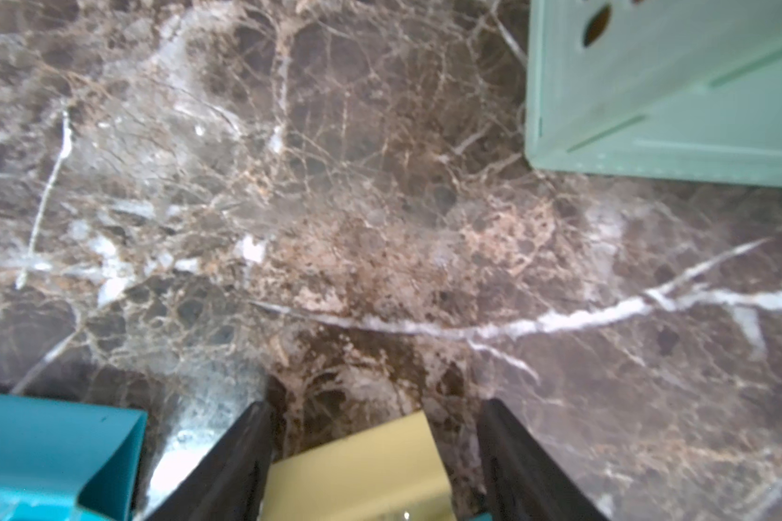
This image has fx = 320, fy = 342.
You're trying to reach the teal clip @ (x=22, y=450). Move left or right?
It's left for the teal clip @ (x=22, y=450).
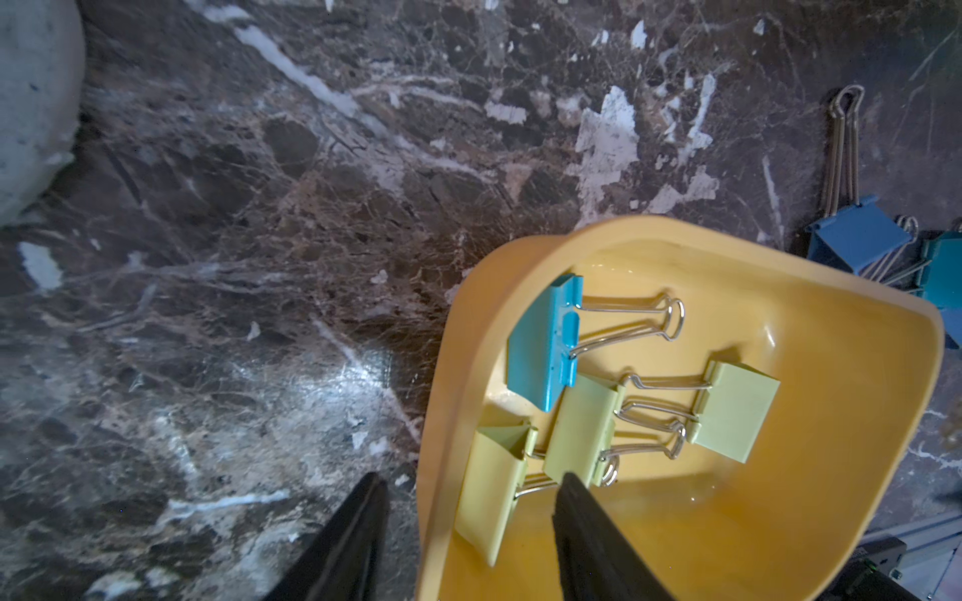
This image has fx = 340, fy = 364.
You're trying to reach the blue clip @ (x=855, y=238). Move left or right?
It's right for the blue clip @ (x=855, y=238).
